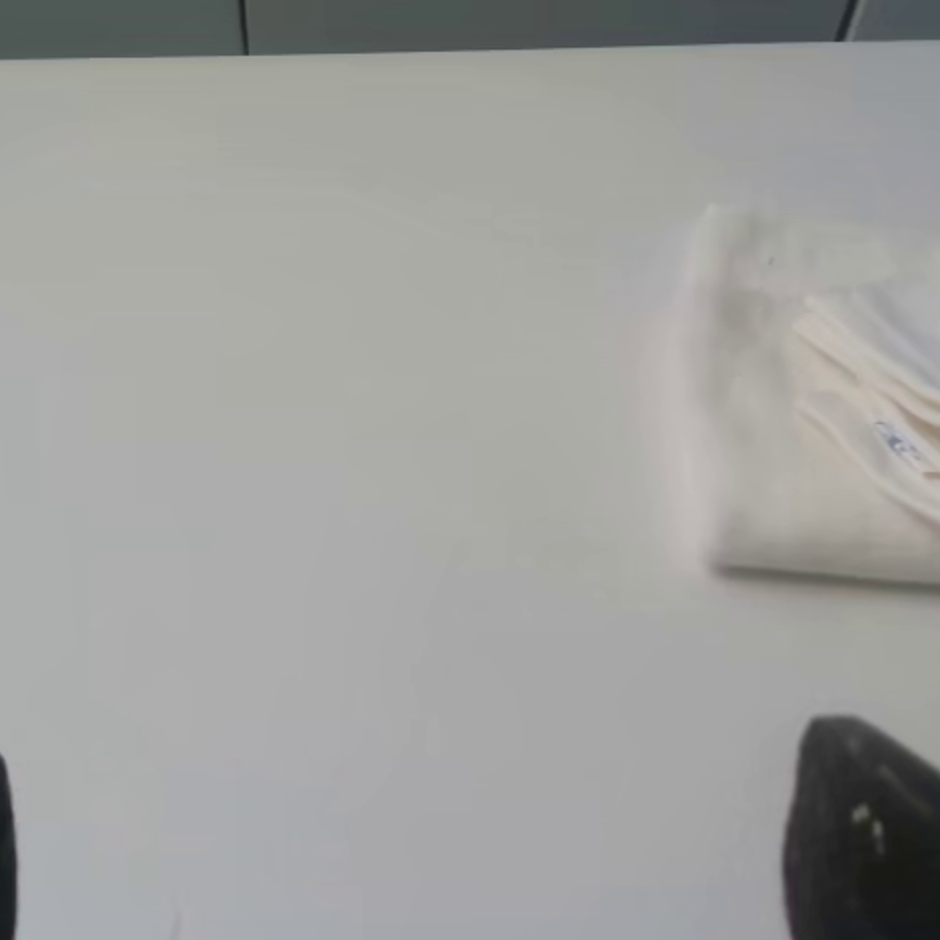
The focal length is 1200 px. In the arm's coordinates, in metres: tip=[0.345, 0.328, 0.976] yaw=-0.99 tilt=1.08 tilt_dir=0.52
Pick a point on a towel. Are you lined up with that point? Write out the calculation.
Towel: pixel (825, 423)
Where the gripper would land if lowered straight down: below the picture
Gap right in the picture ≈ 0.207 m
Gap up in the picture ≈ 0.259 m
Picture right, in the arm's axes = (cos(yaw), sin(yaw)) = (cos(-0.99), sin(-0.99)) = (0.549, -0.836)
Picture up, in the arm's axes = (-sin(yaw), cos(yaw)) = (0.836, 0.549)
Move = gap right × picture right + gap up × picture up = 0.207 × (0.549, -0.836) + 0.259 × (0.836, 0.549) = (0.330, -0.031) m
Target = tip + move = (0.345, 0.328) + (0.330, -0.031) = (0.675, 0.297) m
Distance to move = √(0.330² + (-0.031)²) = 0.331 m
Lined up (within 0.02 m)? 0.331 ≥ 0.02, so no
